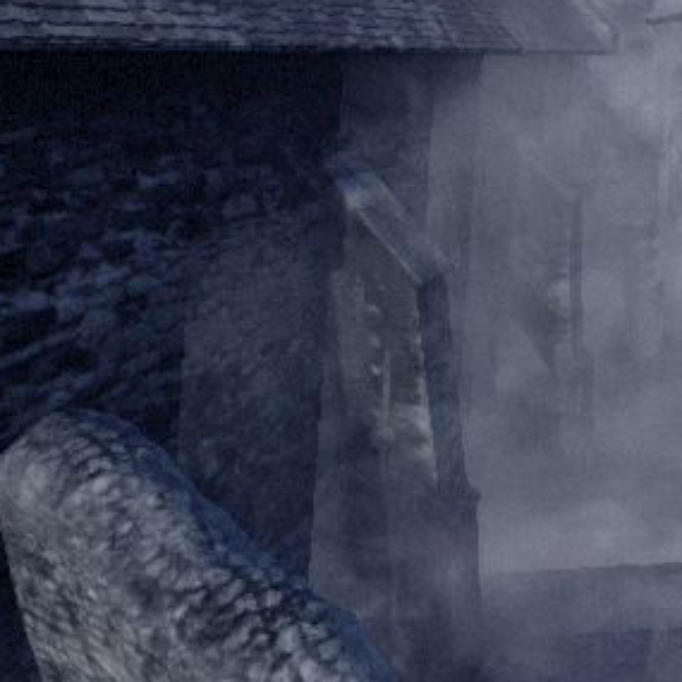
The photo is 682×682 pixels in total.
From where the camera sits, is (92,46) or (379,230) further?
(379,230)

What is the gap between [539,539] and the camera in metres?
11.1

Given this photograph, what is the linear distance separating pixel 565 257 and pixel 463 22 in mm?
3605

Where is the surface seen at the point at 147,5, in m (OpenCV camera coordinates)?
(-1.25, -2.26, 5.26)

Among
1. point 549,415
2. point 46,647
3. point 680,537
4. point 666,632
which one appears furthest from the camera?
point 549,415

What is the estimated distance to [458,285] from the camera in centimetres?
1010

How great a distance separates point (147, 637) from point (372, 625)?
4.94 m

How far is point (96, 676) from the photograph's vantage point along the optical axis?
5005 mm

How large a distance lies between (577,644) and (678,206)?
11.1 metres

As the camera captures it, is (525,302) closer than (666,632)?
No

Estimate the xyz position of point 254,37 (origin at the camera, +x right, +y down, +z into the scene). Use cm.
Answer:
(-61, -233, 587)

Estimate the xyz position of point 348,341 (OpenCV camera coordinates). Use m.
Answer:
(0.13, -0.02, 7.80)

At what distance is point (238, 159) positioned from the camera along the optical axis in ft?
21.1

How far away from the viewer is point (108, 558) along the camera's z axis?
4.60 m

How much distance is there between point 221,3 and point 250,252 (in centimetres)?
198

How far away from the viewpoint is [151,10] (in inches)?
207

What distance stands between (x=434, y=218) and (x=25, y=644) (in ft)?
19.9

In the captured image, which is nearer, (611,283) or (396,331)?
(396,331)

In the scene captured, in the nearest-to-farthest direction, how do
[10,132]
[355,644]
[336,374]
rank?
[355,644]
[10,132]
[336,374]

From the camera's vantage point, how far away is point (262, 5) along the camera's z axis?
6.20m

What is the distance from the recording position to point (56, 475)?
4.86m

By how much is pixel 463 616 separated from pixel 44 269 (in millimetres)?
5626

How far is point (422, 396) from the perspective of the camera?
24.6 feet
